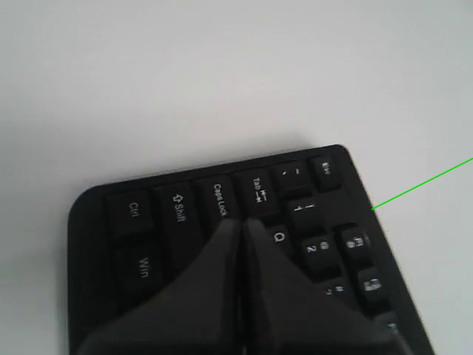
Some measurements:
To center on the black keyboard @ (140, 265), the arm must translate left.
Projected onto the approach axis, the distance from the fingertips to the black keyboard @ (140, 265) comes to 2.2 cm.
